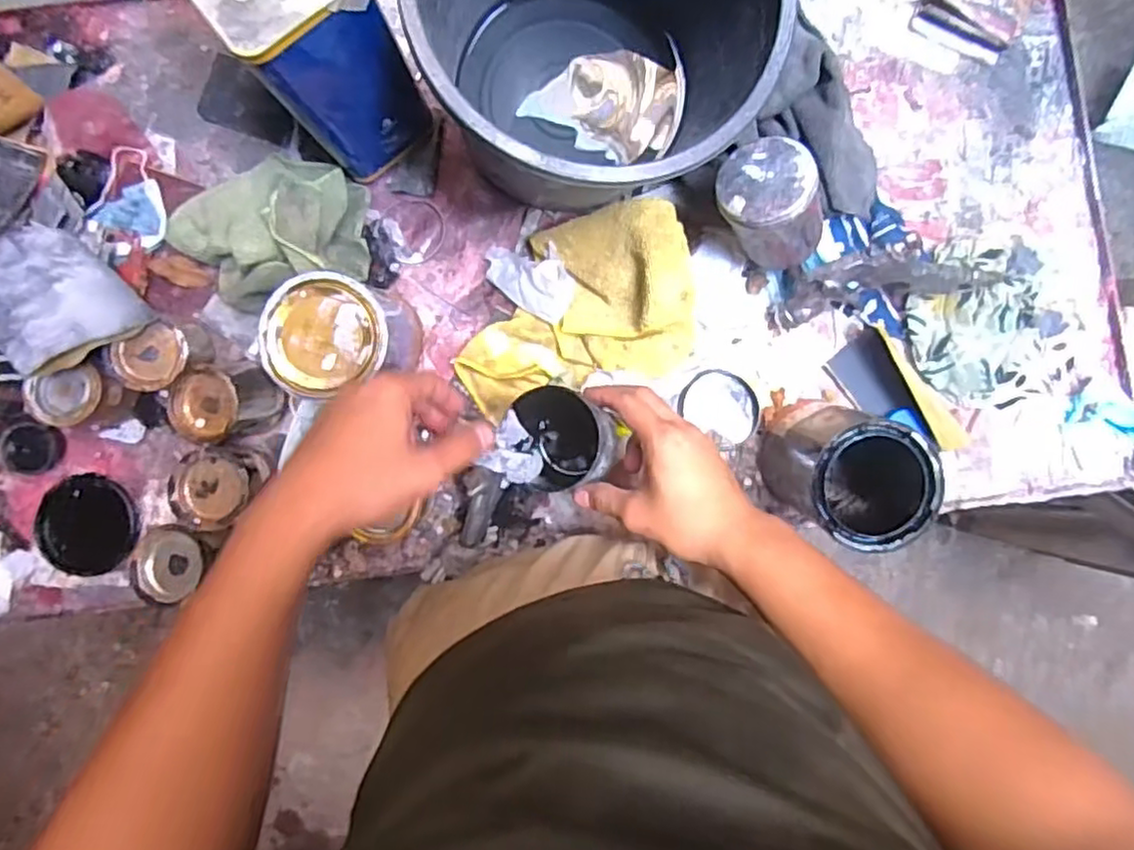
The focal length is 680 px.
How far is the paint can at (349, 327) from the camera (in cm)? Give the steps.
Endpoints: (257, 335), (421, 335)
True size ~ 15.0 cm
Apparent size = 421 - 257 = 164 px
Distance = focal length * true size / apparent size = 680 * 15.0 / 164 = 62.2 cm
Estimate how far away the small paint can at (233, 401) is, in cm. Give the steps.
Endpoints: (165, 405), (286, 405)
True size ~ 11.3 cm
Apparent size = 286 - 165 = 121 px
Distance = focal length * true size / apparent size = 680 * 11.3 / 121 = 63.5 cm
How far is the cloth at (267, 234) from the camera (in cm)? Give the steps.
Endpoints: (164, 243), (367, 243)
True size ~ 19.4 cm
Apparent size = 367 - 164 = 203 px
Distance = focal length * true size / apparent size = 680 * 19.4 / 203 = 65.0 cm
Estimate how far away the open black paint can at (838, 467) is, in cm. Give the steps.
Endpoints: (760, 477), (943, 477)
True size ~ 16.1 cm
Apparent size = 943 - 760 = 183 px
Distance = focal length * true size / apparent size = 680 * 16.1 / 183 = 59.8 cm
